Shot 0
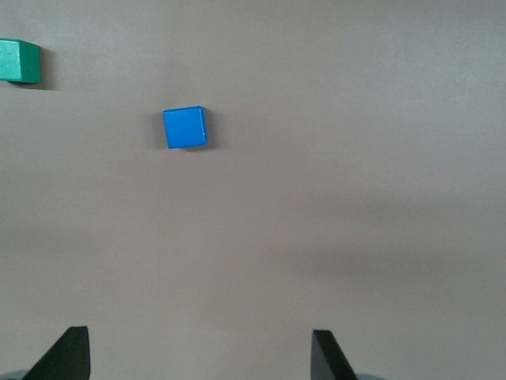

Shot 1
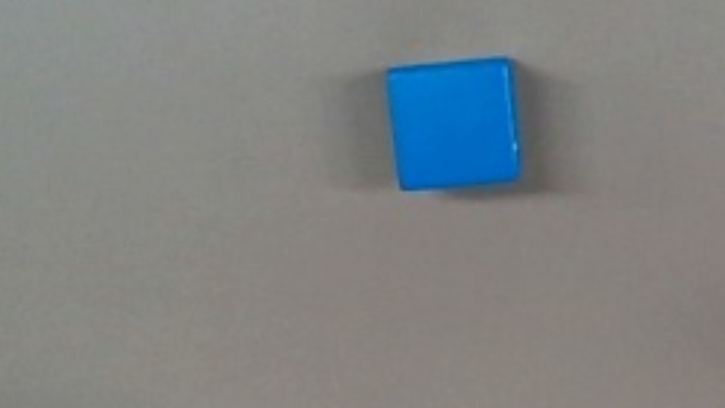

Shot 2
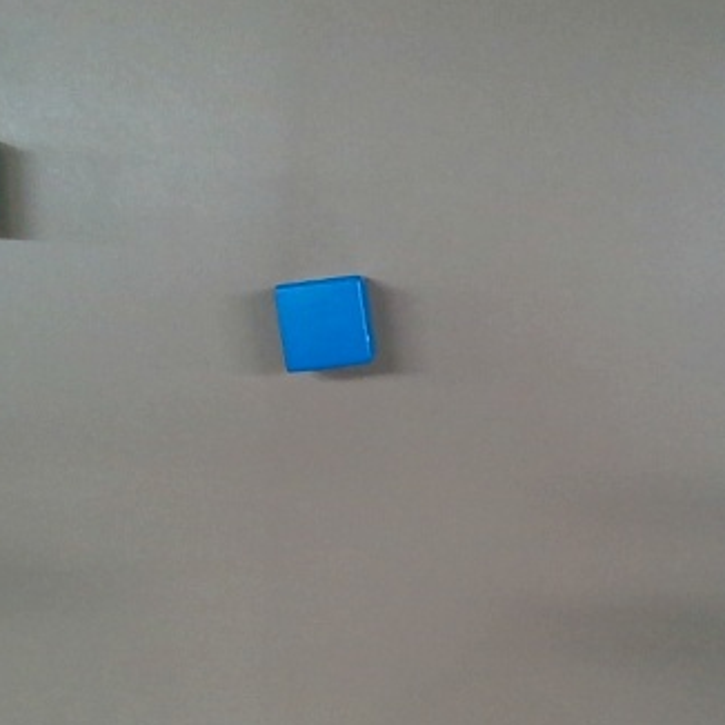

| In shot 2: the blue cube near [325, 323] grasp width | 2.1 inches |
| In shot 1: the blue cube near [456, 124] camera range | 18.1 inches |
